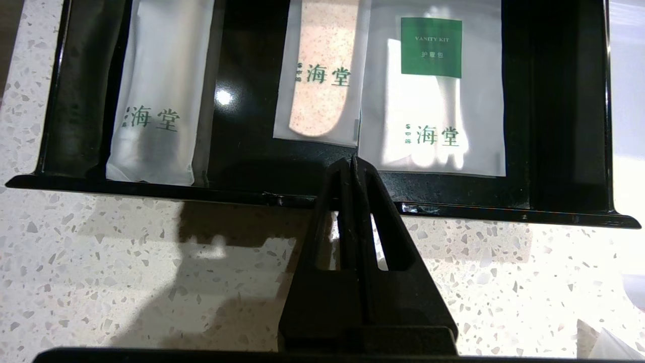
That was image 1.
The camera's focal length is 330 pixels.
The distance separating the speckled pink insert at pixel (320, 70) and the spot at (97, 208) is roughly 136 millimetres.
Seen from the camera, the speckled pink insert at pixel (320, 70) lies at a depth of 172 millimetres.
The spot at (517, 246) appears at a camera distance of 198 millimetres.
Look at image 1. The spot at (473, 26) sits 176 millimetres from the camera.
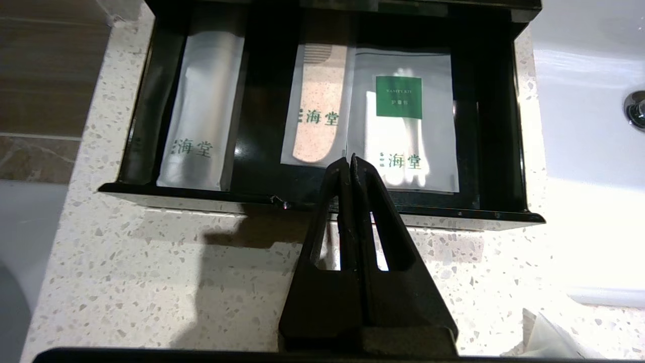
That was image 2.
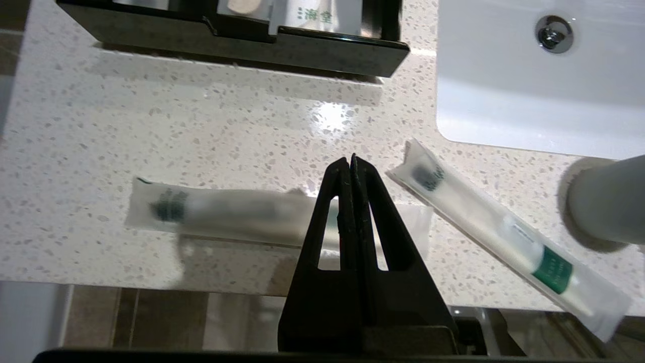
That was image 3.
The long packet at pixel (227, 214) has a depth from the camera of 230 millimetres.
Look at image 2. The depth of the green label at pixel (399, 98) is 226 millimetres.
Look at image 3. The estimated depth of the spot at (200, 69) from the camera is 250 millimetres.
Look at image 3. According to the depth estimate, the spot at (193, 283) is 230 millimetres from the camera.
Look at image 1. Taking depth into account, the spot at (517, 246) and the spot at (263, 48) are 188 millimetres apart.
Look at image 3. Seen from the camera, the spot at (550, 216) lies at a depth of 267 millimetres.
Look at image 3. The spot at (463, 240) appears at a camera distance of 254 millimetres.
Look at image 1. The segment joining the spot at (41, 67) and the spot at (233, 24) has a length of 101 millimetres.
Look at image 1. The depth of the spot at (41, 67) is 169 millimetres.
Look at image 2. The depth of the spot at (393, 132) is 221 millimetres.
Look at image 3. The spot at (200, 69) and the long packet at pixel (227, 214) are 114 millimetres apart.
